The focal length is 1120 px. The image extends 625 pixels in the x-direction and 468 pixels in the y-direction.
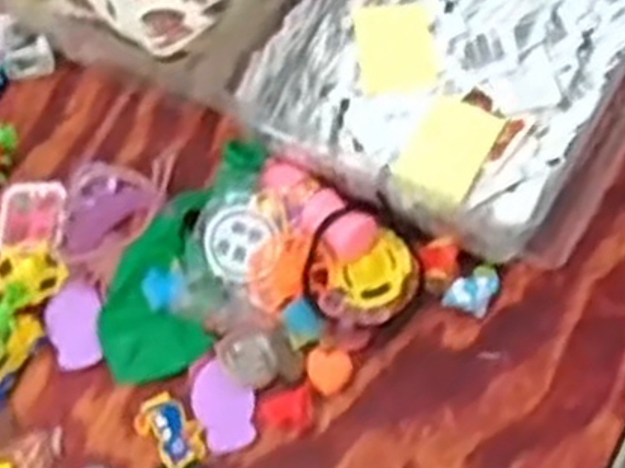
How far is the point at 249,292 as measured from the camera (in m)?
0.44

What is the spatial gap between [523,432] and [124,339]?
0.16m

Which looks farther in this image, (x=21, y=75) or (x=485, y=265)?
(x=21, y=75)

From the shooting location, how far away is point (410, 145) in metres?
0.44

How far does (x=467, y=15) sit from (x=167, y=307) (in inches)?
6.74

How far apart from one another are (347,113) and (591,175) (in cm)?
10.6

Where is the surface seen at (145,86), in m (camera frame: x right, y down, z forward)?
(-0.076, -0.067, 0.504)

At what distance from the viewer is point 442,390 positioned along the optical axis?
42.9 centimetres

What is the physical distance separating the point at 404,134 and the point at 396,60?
33mm

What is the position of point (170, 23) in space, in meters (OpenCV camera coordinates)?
(-0.059, -0.088, 0.464)

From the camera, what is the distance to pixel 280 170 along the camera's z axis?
45.8 centimetres

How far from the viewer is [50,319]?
1.476 ft

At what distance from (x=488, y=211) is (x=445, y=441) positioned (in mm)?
88

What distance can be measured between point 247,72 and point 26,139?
4.37 inches

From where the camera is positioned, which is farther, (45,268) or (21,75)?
(21,75)

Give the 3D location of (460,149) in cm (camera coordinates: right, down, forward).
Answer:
(5.8, -3.3, 43.6)

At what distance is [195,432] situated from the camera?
42.8 cm

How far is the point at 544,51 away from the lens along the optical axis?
1.458 ft

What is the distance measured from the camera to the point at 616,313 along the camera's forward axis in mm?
434

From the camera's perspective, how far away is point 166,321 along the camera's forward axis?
44.2 centimetres
